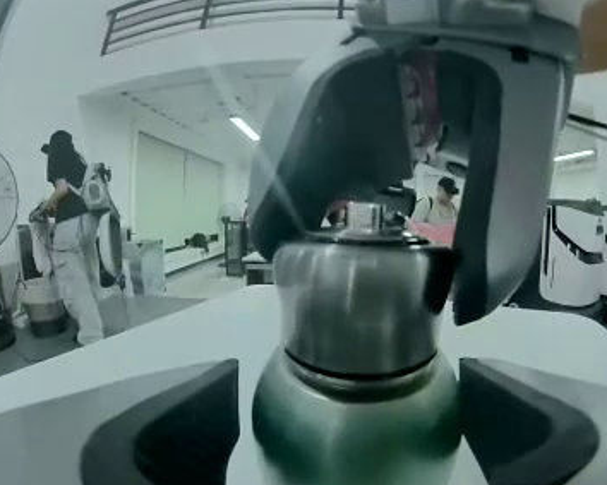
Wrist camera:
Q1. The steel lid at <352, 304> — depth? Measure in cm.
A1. Depth: 6.1 centimetres.

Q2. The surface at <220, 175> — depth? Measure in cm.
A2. I'd say 534.1 centimetres.

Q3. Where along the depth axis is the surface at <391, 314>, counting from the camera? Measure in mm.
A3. Looks like 60 millimetres.

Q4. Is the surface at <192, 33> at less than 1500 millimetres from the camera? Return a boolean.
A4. false

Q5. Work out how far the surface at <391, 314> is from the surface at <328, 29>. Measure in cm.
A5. 295.6 centimetres or so.

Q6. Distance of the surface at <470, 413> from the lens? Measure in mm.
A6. 67 millimetres.

